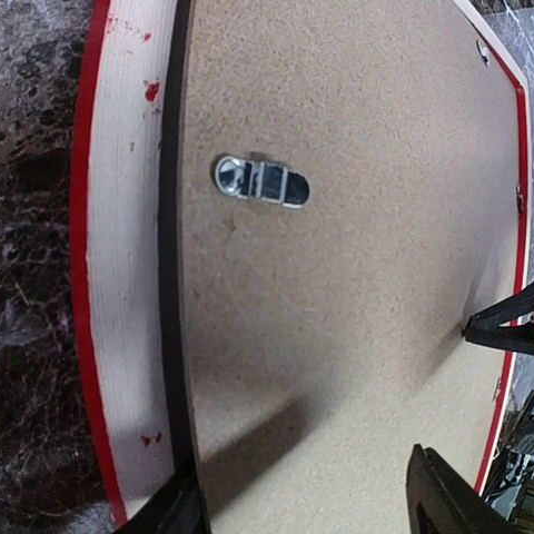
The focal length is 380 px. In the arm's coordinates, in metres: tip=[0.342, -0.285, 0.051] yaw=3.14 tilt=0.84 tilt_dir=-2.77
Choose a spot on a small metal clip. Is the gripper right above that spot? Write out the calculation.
Small metal clip: pixel (240, 178)
Where the gripper would land: (265, 443)
Error right in the image ~ -0.004 m
Error up in the image ~ 0.076 m
Image right, in the arm's axes = (cos(yaw), sin(yaw)) = (cos(3.14), sin(3.14)) = (-1.000, 0.002)
Image up, in the arm's axes = (-sin(yaw), cos(yaw)) = (-0.002, -1.000)
Move = error right * image right + error up * image up = -0.004 * (-1.000, 0.002) + 0.076 * (-0.002, -1.000) = (0.004, -0.076) m
Goal = tip + move = (0.342, -0.285) + (0.004, -0.076) = (0.346, -0.361) m
Distance to move = sqrt(0.004**2 + (-0.076)**2) = 0.076 m
Lined up (within 0.02 m)? 0.076 >= 0.02, so no
